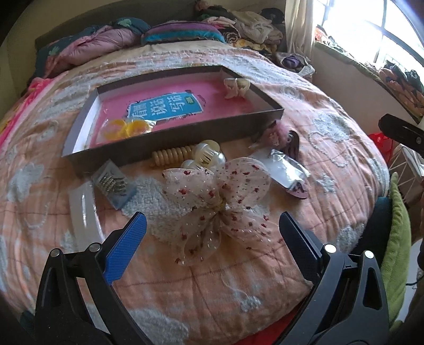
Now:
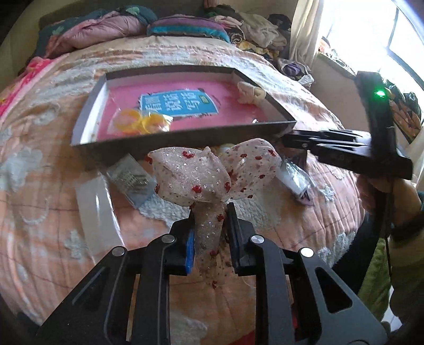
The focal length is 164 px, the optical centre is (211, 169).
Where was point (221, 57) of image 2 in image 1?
[213, 57]
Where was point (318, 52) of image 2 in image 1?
[315, 42]
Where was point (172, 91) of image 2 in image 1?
[159, 96]
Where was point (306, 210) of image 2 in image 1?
[300, 203]
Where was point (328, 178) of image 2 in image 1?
[327, 167]
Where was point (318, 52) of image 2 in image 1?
[315, 41]
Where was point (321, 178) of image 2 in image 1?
[318, 167]
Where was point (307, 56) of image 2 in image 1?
[305, 46]
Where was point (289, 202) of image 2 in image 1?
[278, 196]
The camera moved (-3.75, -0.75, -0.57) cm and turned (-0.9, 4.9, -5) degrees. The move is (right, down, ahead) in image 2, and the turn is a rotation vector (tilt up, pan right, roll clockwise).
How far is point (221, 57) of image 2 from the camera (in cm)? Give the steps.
Match in image 1: (213, 57)
Lens distortion: too large to triangulate
Estimated depth ~ 54.7 cm
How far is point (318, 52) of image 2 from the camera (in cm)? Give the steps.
Match in image 1: (315, 41)
Lens distortion: too large to triangulate
Estimated depth ~ 115.3 cm
